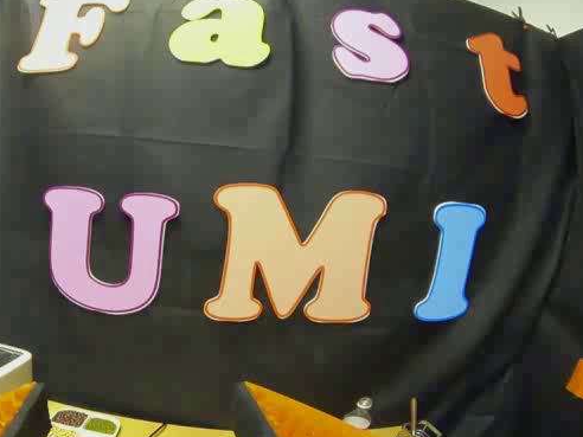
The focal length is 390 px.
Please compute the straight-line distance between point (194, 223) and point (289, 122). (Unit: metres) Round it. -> The 3D distance between point (194, 223) and point (289, 122) comes to 0.29 metres.
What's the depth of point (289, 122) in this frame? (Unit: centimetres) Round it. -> Point (289, 122) lies at roughly 73 centimetres from the camera.
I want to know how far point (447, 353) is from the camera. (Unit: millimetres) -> Point (447, 353) appears at a camera distance of 815 millimetres.
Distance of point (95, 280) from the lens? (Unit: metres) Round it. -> The range from the camera to point (95, 280) is 0.67 metres.
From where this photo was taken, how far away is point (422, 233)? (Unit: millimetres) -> The distance from the camera to point (422, 233) is 791 millimetres.
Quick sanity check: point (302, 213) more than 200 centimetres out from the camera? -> no
